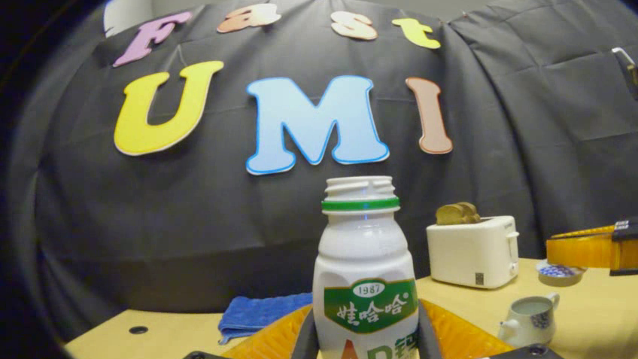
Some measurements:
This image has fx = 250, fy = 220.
Question: What distance is the point at column 235, row 333 from the camera at? A rough figure will do. Spell it out.
Answer: Thirty-eight centimetres.

Question: Find the distance between the point at column 274, row 302 and the camera. A rough figure will do. Spell it out.
Answer: Fifty centimetres.

Question: From this vantage point, how far off is the teapot at column 528, row 320? A rough figure will do. Spell it out.
Answer: Fourteen centimetres.

Question: Along the viewing direction, how far away is the point at column 509, row 76? A rough figure will do. Spell it out.
Answer: Sixty-seven centimetres.

Question: What's the depth to the point at column 478, row 266? A rough figure will do. Spell it out.
Answer: Forty centimetres.

Question: Is the point at column 384, row 77 at less than 40 centimetres from the camera?
Answer: Nope.

Question: Let me know how far beyond the point at column 345, row 208 the point at column 493, row 55 sits along the viewing direction. A rough figure will do. Spell it out.
Answer: Sixty-two centimetres.

Question: distance from the point at column 235, row 333 to the teapot at column 528, row 320? A rough figure will do. Spell it out.
Answer: Fifty-one centimetres.

